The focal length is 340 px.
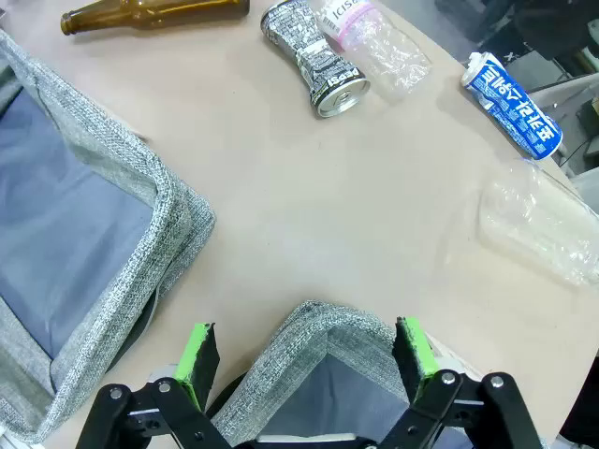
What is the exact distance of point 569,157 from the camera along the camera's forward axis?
4.899 feet

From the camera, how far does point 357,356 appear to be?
0.838 feet

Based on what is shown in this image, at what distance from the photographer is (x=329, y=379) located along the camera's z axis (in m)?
0.253

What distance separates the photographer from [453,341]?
11.13 inches

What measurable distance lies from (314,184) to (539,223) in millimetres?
268

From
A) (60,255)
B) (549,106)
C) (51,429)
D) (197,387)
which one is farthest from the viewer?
(549,106)

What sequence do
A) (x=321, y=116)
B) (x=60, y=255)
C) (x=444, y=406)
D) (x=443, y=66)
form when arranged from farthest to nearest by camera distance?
(x=443, y=66)
(x=321, y=116)
(x=60, y=255)
(x=444, y=406)

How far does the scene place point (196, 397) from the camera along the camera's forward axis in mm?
102

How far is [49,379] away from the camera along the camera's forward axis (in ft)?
0.678

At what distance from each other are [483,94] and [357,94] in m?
0.148

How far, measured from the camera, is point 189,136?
0.895 feet

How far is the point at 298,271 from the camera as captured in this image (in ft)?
0.885

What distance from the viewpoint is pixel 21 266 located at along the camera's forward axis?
0.225m

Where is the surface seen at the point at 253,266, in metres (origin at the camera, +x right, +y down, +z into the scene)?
(-0.037, 0.027, 0.265)

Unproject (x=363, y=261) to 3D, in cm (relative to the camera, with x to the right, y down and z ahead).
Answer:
(5.3, 2.5, 28.0)

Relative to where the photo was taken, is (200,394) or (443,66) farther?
(443,66)

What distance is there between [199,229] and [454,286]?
23.1 centimetres

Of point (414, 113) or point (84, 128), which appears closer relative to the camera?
point (84, 128)

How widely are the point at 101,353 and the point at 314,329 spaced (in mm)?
125

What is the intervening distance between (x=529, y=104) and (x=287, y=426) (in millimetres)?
392

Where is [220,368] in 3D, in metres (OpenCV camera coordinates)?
(-0.063, 0.108, 0.248)

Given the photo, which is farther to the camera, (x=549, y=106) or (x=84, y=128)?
(x=549, y=106)

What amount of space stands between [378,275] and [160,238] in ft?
0.608
